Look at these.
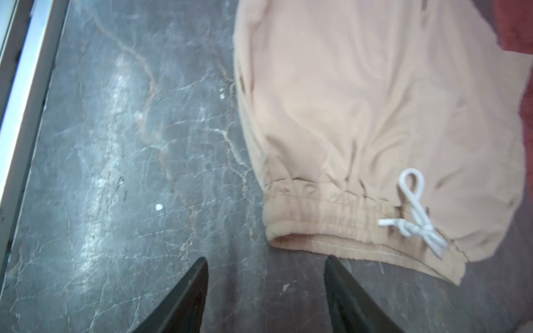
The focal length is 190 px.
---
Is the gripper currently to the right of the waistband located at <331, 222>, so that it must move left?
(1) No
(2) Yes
(1) No
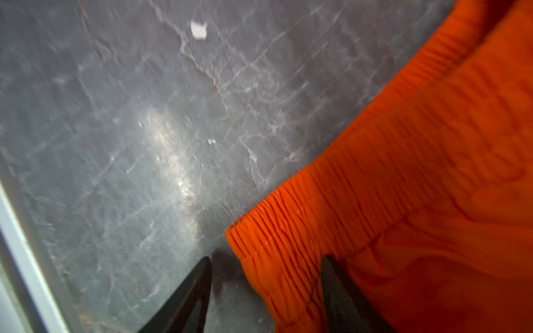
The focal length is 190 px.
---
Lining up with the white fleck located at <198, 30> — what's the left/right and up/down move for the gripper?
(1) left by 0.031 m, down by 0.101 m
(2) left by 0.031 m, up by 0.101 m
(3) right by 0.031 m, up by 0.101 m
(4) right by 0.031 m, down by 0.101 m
(2) left by 0.031 m, up by 0.101 m
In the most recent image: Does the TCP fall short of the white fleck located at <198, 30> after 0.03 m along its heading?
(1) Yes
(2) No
(1) Yes
